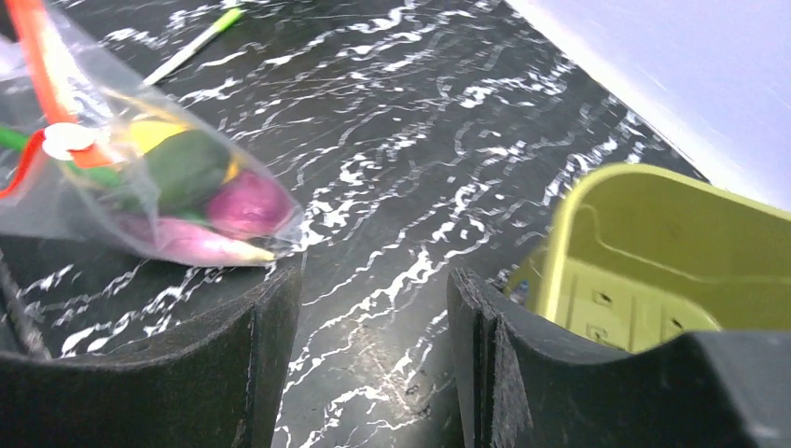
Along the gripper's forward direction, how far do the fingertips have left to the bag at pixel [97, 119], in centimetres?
8.1 cm from the fingertips.
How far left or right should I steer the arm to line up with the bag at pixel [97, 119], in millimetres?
Roughly 132 mm to the left.
